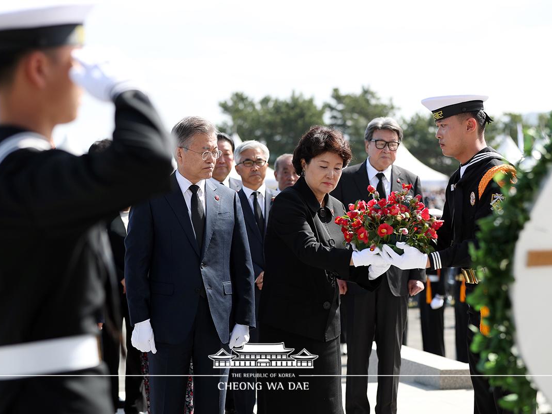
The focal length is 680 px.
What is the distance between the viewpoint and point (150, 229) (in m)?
4.27

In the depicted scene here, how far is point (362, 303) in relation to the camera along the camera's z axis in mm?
5818

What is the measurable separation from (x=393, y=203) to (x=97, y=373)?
3119 millimetres

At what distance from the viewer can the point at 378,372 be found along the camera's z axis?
19.1ft

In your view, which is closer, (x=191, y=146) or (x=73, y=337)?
(x=73, y=337)

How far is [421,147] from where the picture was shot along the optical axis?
244 feet

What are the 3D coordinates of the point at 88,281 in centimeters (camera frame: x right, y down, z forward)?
(-53, 21, 192)

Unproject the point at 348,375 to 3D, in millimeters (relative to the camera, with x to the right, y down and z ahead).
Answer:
(616, 1428, 5754)

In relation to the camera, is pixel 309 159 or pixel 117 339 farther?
pixel 309 159

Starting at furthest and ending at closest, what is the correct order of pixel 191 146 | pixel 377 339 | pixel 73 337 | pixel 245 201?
1. pixel 245 201
2. pixel 377 339
3. pixel 191 146
4. pixel 73 337

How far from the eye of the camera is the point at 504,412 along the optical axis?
173 inches

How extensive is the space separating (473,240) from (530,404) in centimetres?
238

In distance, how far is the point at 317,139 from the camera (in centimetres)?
462

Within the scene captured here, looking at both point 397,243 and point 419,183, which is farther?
point 419,183

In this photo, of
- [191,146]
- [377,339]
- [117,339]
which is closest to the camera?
[117,339]

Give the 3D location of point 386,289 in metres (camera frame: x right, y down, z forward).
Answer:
(0.94, 0.71, 5.83)

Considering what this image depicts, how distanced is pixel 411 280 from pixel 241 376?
72.2 inches

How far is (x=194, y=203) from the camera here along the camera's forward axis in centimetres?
444

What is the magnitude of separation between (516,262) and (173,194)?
2.61m

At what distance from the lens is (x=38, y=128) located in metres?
1.94

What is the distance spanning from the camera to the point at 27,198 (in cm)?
174

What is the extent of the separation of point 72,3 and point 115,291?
33.6 inches

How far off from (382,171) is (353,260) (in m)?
2.13
